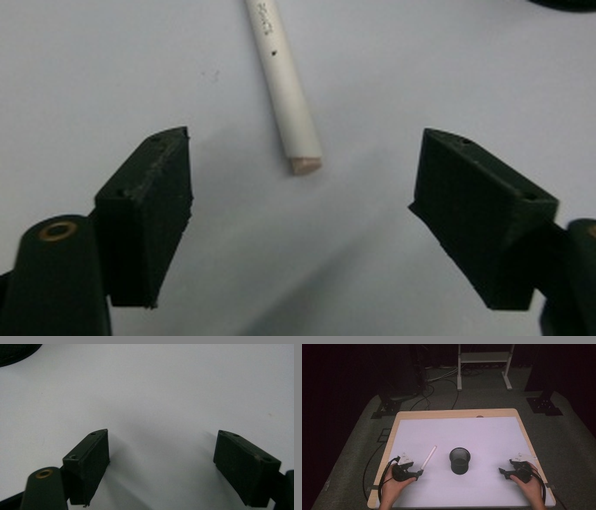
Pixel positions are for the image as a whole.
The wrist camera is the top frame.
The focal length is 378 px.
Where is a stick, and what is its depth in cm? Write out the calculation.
Pixel: (272, 42)
Edges: (258, 50), (286, 42)
Size in pixels = sqrt((286 - 258)**2 + (50 - 42)**2) = 29 px
True size ~ 1.2 cm
Distance from the camera = focal length * true size / size in pixels = 378 * 1.2 / 29 = 15.6 cm
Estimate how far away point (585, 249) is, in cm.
5.8
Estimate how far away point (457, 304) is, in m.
0.12
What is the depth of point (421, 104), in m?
0.15
